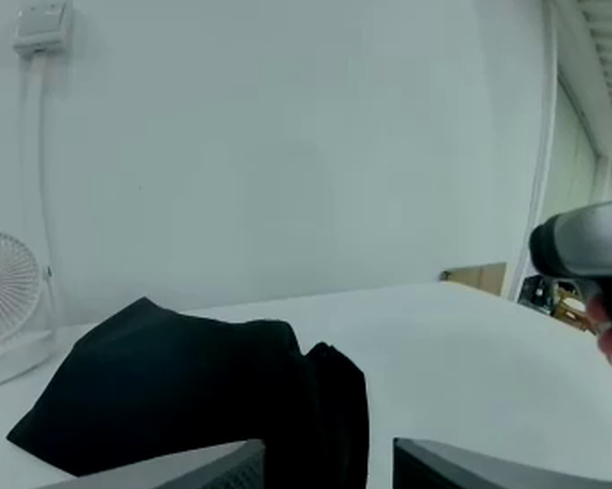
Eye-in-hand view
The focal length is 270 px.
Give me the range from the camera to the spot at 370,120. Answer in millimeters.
649 mm
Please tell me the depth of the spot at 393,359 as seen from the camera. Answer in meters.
0.30 m
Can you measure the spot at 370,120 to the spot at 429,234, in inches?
16 in
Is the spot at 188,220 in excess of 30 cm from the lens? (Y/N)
Y
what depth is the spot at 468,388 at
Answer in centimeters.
24 cm
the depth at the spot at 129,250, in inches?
18 in
